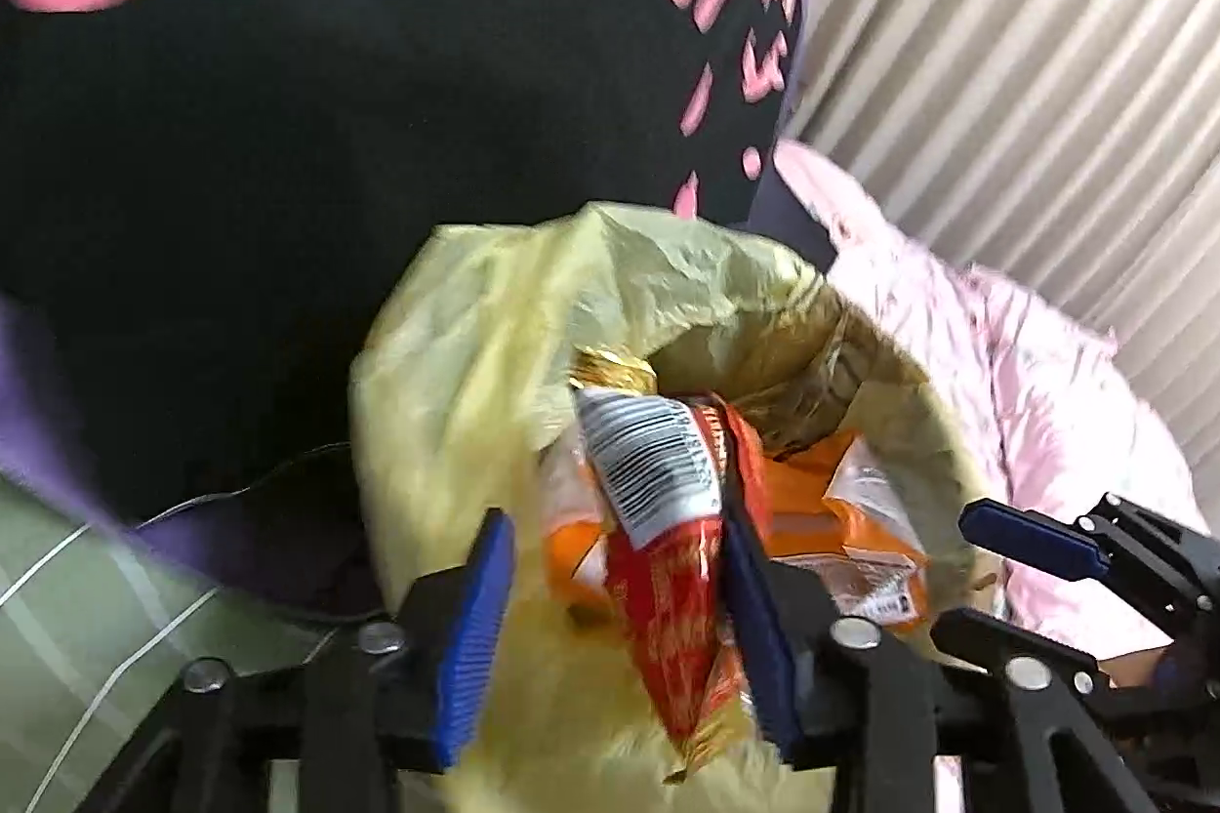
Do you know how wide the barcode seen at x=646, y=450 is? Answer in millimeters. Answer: Approx. 23 mm
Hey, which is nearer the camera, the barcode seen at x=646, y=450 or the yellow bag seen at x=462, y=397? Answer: The barcode
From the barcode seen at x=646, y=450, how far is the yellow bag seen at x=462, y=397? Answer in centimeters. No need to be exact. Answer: Approx. 6 cm
